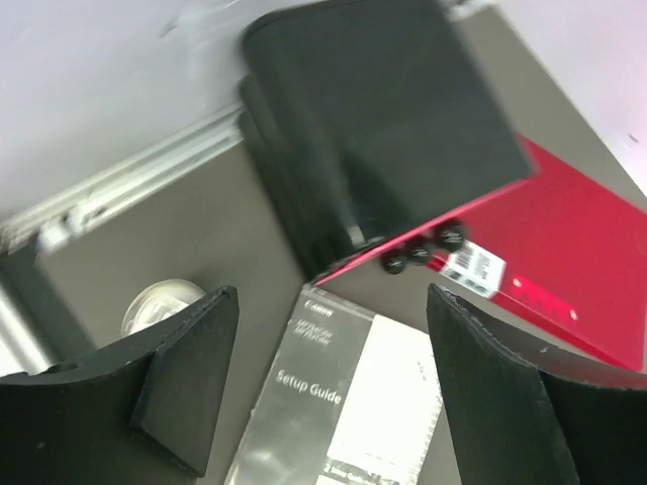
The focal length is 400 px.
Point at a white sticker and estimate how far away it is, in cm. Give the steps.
Position in the image: (475, 268)
Edges: (466, 286), (486, 250)
Span in the image = √((486 - 466)² + (286 - 250)²) = 41 px
Actual span ≈ 5.3 cm
Depth = focal length × actual span / span in the image = 400 × 5.3 / 41 = 51.7 cm
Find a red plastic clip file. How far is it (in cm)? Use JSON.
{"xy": [556, 255], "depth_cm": 51.4}
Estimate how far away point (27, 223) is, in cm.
41.6
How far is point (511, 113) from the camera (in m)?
0.563
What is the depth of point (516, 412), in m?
0.073
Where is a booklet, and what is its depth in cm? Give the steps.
Position in the image: (347, 411)
Edges: (265, 383), (426, 446)
Span in the image = √((426 - 265)² + (446 - 383)²) = 173 px
Actual span ≈ 17.9 cm
Depth = focal length × actual span / span in the image = 400 × 17.9 / 173 = 41.4 cm
